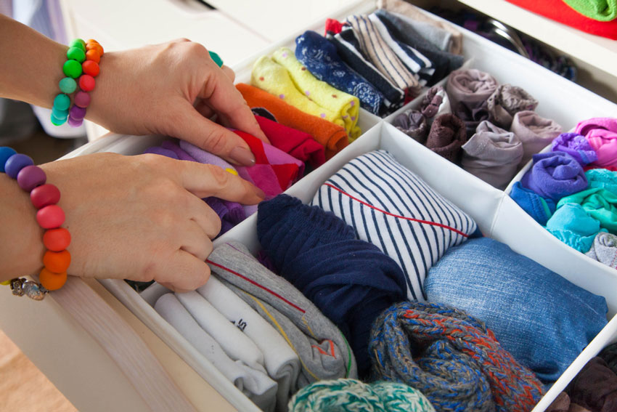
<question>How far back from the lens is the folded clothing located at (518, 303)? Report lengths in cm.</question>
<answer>58.7 centimetres</answer>
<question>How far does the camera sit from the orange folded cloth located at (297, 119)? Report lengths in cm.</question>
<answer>68.6 centimetres</answer>
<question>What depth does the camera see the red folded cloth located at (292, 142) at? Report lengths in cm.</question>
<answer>66.0 centimetres</answer>
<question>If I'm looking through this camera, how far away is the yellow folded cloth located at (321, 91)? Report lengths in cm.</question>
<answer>71.0 centimetres</answer>
